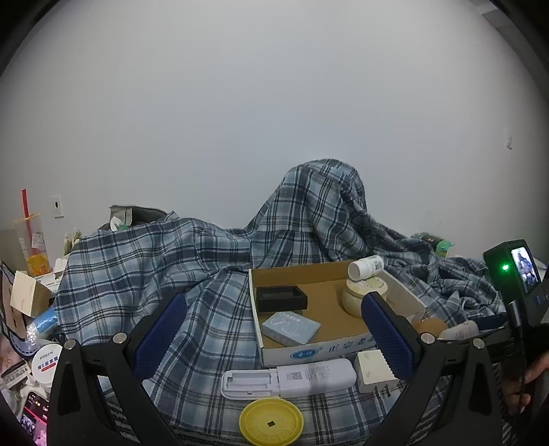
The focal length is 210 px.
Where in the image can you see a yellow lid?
(271, 422)

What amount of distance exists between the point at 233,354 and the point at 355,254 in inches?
13.05

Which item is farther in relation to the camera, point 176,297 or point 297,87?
point 297,87

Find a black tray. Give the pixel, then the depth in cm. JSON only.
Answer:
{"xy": [281, 297], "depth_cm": 27.9}

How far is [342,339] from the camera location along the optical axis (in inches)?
7.94

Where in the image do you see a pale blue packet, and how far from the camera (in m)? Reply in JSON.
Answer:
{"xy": [291, 328], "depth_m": 0.245}

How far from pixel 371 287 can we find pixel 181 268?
12.72 inches

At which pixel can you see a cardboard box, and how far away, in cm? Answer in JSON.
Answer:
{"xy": [271, 355], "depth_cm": 19.4}

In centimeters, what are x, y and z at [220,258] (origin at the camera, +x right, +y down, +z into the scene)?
(-10.9, 5.4, 41.3)

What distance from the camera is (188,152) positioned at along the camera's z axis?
489 millimetres

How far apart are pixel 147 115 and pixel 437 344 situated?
0.680m

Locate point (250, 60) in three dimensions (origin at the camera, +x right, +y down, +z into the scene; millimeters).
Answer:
(-63, -452, 423)

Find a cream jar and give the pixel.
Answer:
[357, 298]

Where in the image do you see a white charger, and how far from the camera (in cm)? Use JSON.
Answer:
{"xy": [374, 371], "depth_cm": 16.2}

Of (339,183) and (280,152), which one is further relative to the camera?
(280,152)

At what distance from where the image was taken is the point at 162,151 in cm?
48.2

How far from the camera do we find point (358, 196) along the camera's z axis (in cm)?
41.4

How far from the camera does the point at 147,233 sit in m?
0.354

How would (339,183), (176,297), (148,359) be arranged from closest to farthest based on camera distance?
(148,359), (176,297), (339,183)

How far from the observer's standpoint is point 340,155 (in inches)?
20.21

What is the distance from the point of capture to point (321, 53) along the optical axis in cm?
42.1

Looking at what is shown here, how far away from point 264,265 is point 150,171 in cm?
40.6

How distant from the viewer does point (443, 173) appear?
534 mm
